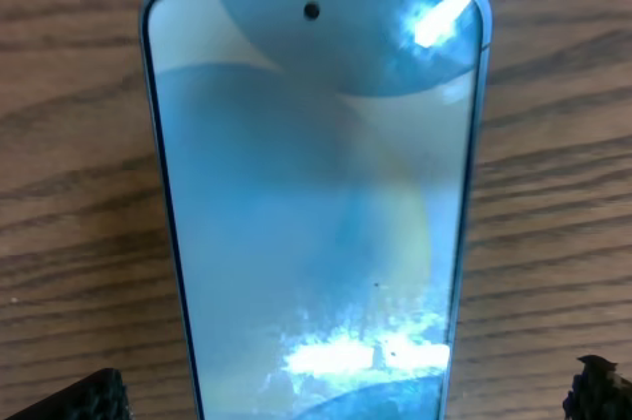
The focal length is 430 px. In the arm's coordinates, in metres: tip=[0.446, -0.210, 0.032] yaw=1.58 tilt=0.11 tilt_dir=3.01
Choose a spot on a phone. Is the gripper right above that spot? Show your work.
Phone: pixel (316, 95)
Where the gripper would land: (331, 332)
Offset right in the picture ≈ -0.004 m
Offset up in the picture ≈ 0.062 m
Picture right, in the arm's axes = (cos(yaw), sin(yaw)) = (cos(1.58), sin(1.58)) = (-0.009, 1.000)
Picture up, in the arm's axes = (-sin(yaw), cos(yaw)) = (-1.000, -0.009)
Move = offset right × picture right + offset up × picture up = -0.004 × (-0.009, 1.000) + 0.062 × (-1.000, -0.009) = (-0.062, -0.005) m
New position = tip + move = (0.446, -0.210) + (-0.062, -0.005) = (0.384, -0.215) m
Distance to move = √((-0.062)² + (-0.005)²) = 0.062 m
Lined up (within 0.02 m)? 0.062 ≥ 0.02, so no
